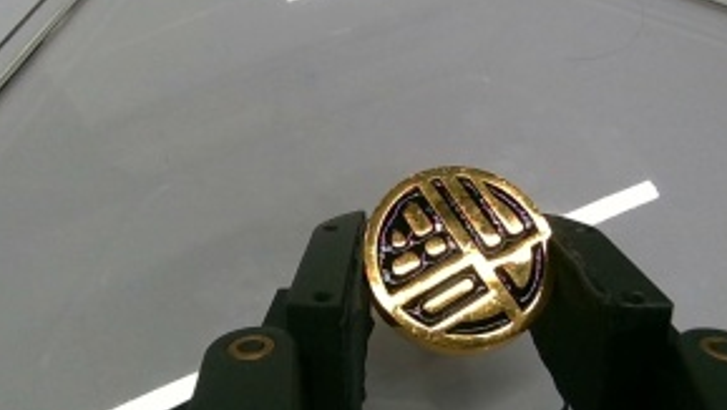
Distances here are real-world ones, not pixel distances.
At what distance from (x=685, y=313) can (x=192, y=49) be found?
14.6cm

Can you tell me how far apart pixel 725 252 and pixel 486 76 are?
0.253 ft

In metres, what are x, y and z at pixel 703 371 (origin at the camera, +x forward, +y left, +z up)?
(0.061, -0.040, -0.020)

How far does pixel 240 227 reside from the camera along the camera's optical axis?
134 millimetres

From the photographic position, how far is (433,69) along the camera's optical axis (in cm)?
15.4

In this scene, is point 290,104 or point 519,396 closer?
point 519,396

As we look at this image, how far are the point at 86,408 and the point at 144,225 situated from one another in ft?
0.139

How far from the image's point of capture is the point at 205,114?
14.8 cm

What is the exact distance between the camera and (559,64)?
15.4 cm

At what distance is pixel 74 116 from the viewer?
0.486 feet

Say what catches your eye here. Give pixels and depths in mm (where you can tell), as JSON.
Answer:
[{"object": "clear lid", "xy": [184, 116]}, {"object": "gold knob", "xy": [459, 260], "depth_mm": 87}]

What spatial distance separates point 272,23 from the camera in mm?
161

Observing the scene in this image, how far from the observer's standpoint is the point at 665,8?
0.164m

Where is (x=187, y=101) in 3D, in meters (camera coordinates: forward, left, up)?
(0.150, 0.046, 0.027)

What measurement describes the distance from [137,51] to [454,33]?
8.9 cm

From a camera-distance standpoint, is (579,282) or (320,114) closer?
(579,282)

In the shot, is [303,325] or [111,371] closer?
[303,325]

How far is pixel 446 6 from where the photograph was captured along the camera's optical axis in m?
0.164
